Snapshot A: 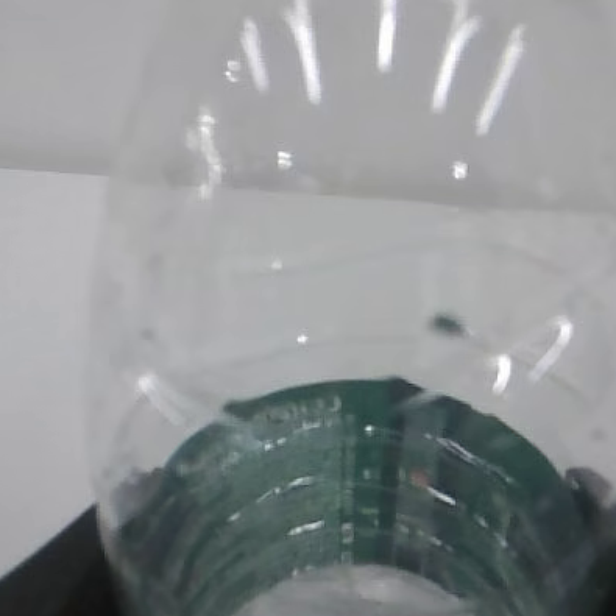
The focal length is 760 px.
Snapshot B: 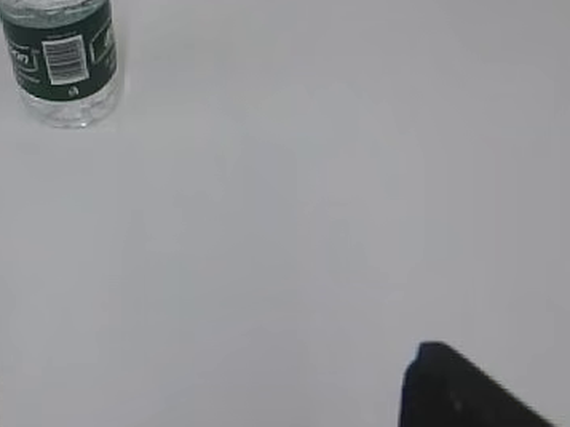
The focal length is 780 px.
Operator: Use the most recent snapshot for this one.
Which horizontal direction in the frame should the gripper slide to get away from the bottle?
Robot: right
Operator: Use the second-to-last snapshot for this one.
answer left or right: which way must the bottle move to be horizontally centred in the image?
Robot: left
